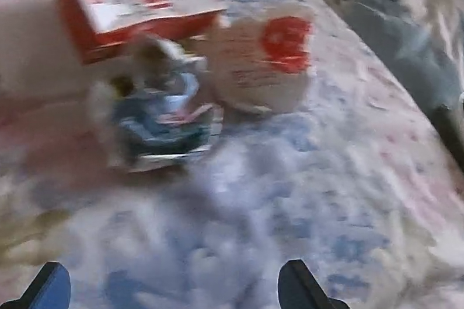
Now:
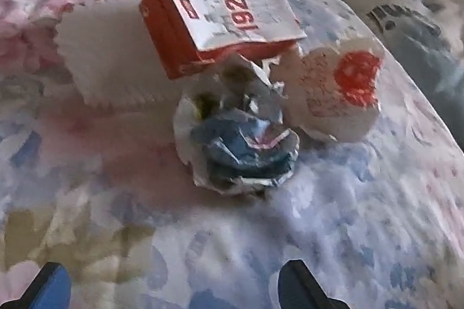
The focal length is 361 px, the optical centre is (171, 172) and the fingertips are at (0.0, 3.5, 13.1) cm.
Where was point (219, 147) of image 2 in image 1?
[127, 126]
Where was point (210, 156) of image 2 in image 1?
[123, 136]
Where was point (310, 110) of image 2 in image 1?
[236, 82]
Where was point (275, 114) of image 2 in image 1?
[189, 88]
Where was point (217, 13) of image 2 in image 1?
out of view
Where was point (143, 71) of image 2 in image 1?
[59, 61]
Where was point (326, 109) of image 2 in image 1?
[253, 79]
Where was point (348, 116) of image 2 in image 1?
[277, 85]
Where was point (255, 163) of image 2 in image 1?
[170, 139]
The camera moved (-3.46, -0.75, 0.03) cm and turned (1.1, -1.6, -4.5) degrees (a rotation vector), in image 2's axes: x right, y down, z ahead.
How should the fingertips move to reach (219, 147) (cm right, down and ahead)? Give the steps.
Match in image 1: (127, 126)
Lens distortion: small
Corrected for the turn = (127, 126) rotated by (-1.1, 1.6, 4.5) degrees = (141, 130)
Shift in x = 141 − 219 = -78 px
Pixels from centre = 141 − 171 = -30 px
Depth = (focal length × move right − pixels from centre × move ahead) / shift = (361 × (-3.46) − (-30) × 0.03) / (-78) = (-1249.06 − (-0.9)) / (-78) = -1248.16 / (-78) = 16.0 cm
Right of the camera = (x − centre x) × depth / focal length = (219 − 171) × 16.0 / 361 = 2.1 cm
Down from the camera = (y − centre y) × depth / focal length = (147 − 172) × 16.0 / 361 = -1.1 cm
Offset = (right, down, depth) − fingertips = (2.1, -1.1, 16.0) − (0.0, 3.5, 13.1) = (2.1, -4.6, 2.9) cm
Would the fingertips close on that exact spot? no
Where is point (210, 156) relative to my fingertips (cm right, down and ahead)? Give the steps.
Match in image 1: (123, 136)
Lens distortion: small
Corrected for the turn = (123, 136) rotated by (-1.1, 1.6, 4.5) degrees = (136, 140)
Shift in x = 136 − 210 = -74 px
Pixels from centre = 136 − 171 = -35 px
Depth = (focal length × move right − pixels from centre × move ahead) / shift = (361 × (-3.46) − (-35) × 0.03) / (-74) = (-1249.06 − (-1.05)) / (-74) = -1248.01 / (-74) = 16.9 cm
Right of the camera = (x − centre x) × depth / focal length = (210 − 171) × 16.9 / 361 = 1.8 cm
Down from the camera = (y − centre y) × depth / focal length = (156 − 172) × 16.9 / 361 = -0.7 cm
Offset = (right, down, depth) − fingertips = (1.8, -0.7, 16.9) − (0.0, 3.5, 13.1) = (1.8, -4.2, 3.8) cm
Would the fingertips close on that exact spot? no
